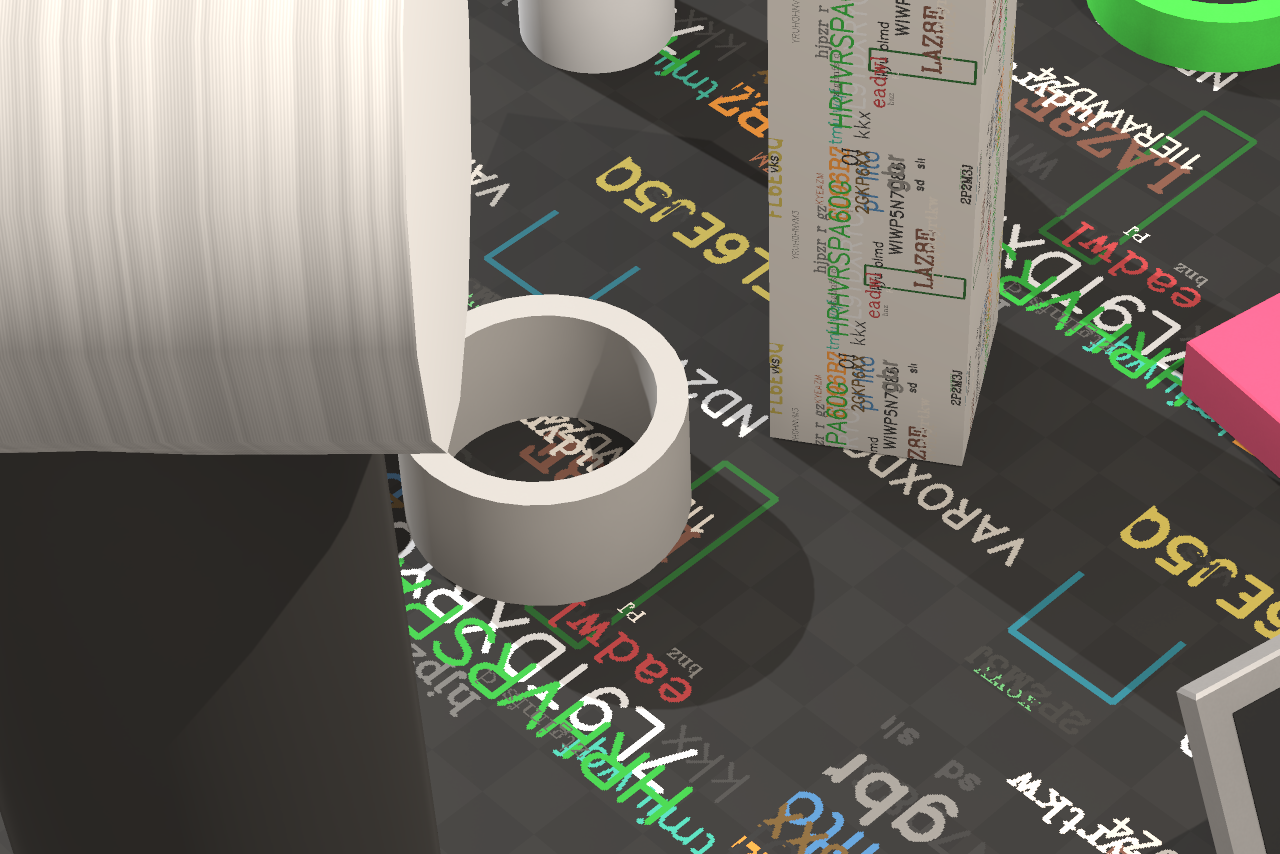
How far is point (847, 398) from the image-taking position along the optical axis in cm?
114.1

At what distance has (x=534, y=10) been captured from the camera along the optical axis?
4.238 ft

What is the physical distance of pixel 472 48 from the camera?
131.3cm

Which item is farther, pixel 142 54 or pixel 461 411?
pixel 461 411

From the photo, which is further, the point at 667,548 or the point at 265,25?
the point at 667,548

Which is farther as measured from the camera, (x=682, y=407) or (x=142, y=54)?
(x=682, y=407)

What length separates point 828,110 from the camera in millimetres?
1053

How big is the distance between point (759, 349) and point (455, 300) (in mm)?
658

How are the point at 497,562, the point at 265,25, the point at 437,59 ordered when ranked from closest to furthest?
the point at 265,25
the point at 437,59
the point at 497,562

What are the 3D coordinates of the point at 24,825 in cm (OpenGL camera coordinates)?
(-11.1, -7.2, -61.9)

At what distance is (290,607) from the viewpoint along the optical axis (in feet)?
1.86

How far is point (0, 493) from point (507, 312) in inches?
24.25

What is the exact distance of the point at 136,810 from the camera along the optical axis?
0.59 metres

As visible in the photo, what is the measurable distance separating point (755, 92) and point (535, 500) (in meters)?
0.27

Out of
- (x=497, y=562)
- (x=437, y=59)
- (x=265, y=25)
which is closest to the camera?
(x=265, y=25)

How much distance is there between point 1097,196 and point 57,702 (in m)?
0.73

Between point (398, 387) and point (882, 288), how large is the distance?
0.62 m

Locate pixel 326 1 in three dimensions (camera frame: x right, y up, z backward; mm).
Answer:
(-43, 58, -467)

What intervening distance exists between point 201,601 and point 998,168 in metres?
0.61

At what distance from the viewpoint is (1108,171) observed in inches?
49.32

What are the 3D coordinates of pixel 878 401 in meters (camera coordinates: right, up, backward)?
(0.079, 0.008, -1.139)

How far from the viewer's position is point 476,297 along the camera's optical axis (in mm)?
1217

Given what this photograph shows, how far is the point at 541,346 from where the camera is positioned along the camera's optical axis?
115.0 centimetres
